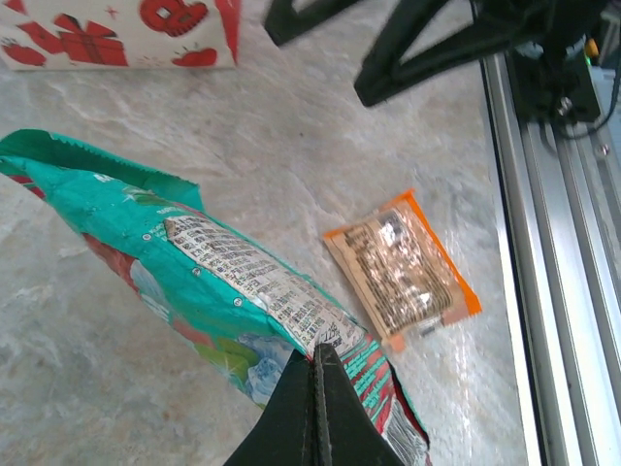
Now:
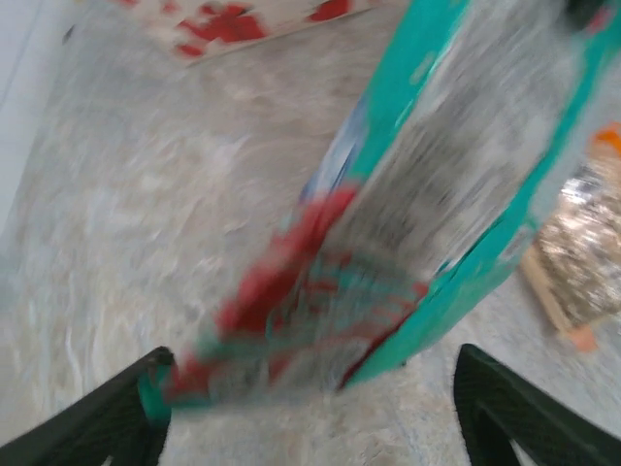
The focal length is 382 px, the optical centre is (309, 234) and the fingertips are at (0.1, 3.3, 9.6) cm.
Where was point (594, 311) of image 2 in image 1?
[403, 321]
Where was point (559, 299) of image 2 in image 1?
[381, 313]
